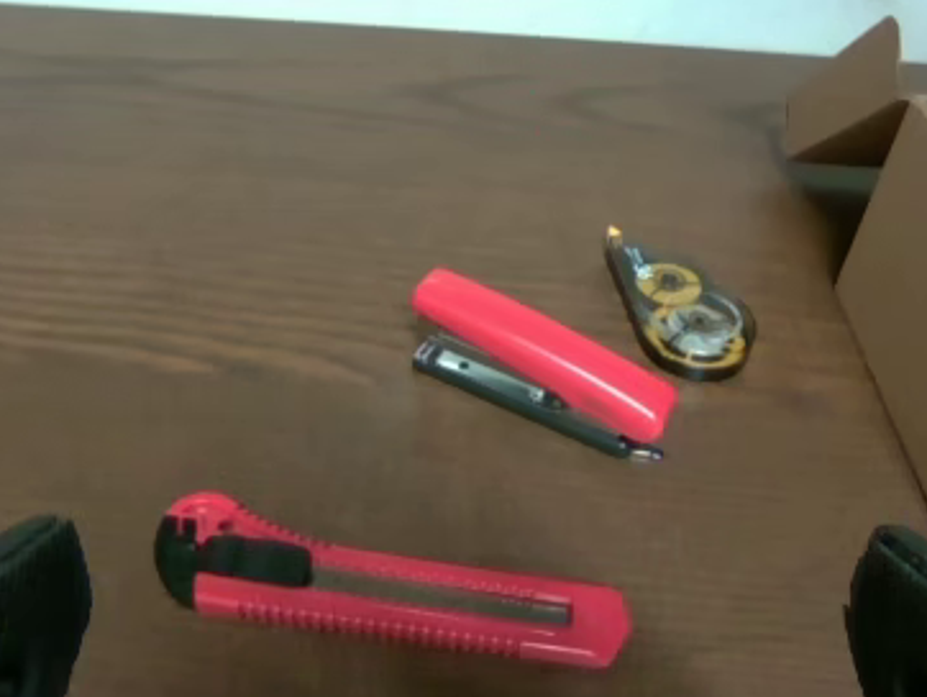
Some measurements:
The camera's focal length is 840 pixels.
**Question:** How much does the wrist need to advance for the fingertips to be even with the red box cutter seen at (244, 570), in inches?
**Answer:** The red box cutter seen at (244, 570) lies ahead of the gripper tips, along the gripper axis, by 4.4 inches.

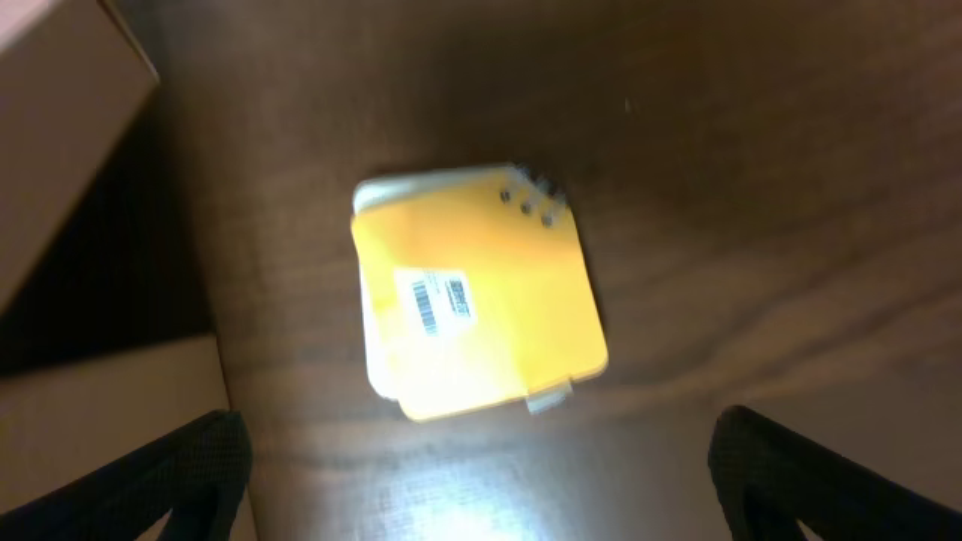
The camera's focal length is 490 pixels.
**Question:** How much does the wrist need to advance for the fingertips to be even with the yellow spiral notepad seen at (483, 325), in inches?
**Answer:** The yellow spiral notepad seen at (483, 325) lies ahead of the gripper tips, along the gripper axis, by 3.1 inches.

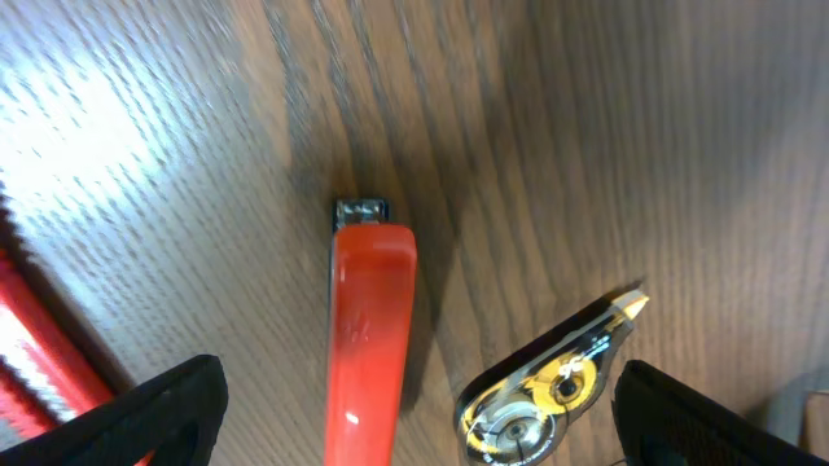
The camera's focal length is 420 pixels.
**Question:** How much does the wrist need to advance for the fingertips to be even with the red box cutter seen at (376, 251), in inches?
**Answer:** The red box cutter seen at (376, 251) lies ahead of the gripper tips, along the gripper axis, by 0.7 inches.

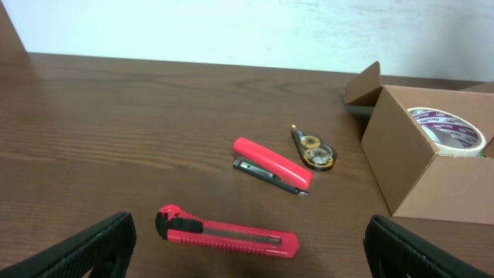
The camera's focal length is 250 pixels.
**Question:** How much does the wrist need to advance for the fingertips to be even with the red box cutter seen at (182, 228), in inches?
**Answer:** The red box cutter seen at (182, 228) lies ahead of the gripper tips, along the gripper axis, by 4.4 inches.

